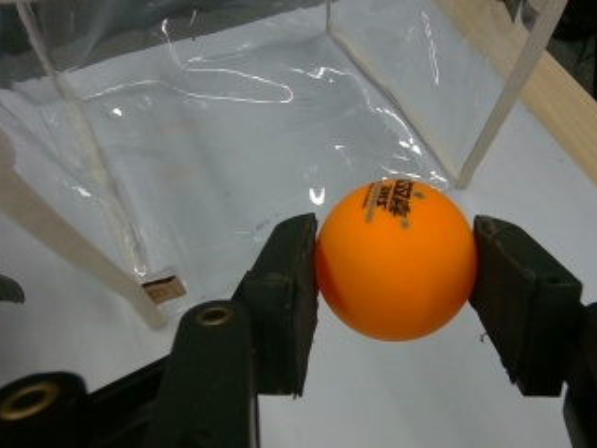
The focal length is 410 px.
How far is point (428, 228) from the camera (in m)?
0.07
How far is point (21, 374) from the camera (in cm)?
23.6
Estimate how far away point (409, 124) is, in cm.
34.9
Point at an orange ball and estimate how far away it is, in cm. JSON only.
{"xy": [396, 252], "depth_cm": 7.2}
